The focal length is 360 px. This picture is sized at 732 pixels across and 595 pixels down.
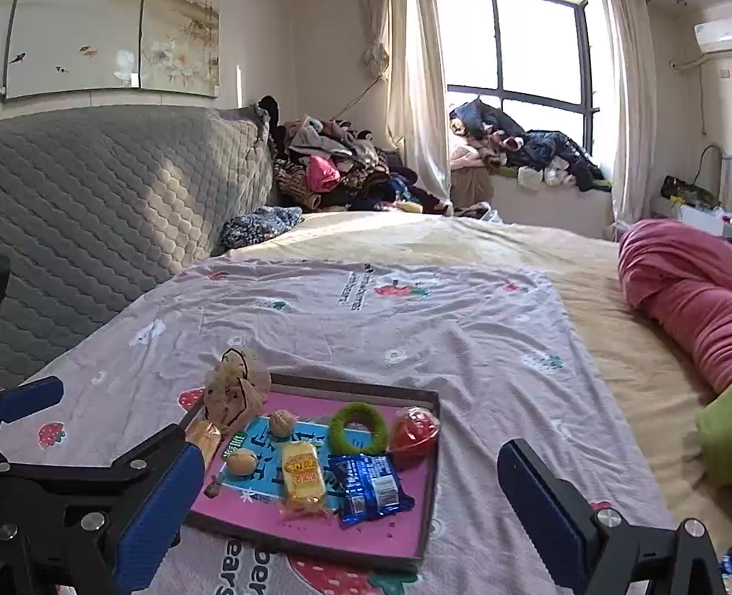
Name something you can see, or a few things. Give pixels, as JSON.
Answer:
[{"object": "window", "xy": [519, 33]}]

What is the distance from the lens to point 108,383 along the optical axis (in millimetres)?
468

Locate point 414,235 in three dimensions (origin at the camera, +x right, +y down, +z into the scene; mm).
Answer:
(174, -225, 1259)

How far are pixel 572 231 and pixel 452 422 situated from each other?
2679 mm

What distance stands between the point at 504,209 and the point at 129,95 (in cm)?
250.7

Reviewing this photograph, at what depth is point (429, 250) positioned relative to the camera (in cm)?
108.3

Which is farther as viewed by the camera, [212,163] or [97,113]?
[212,163]

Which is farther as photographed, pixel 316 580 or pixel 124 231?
pixel 124 231

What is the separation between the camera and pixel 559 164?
2331mm

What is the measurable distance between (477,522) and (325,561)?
5.87 inches

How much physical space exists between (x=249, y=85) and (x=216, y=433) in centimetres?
211.0

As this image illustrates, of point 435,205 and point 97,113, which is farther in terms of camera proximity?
point 435,205

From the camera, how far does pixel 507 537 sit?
0.841ft

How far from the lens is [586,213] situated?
2397 mm

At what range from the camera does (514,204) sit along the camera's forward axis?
8.288 feet

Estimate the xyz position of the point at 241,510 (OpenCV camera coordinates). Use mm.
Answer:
(-126, 213, 296)

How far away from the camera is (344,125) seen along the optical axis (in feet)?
7.785

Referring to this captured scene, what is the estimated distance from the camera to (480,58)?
264.4 centimetres
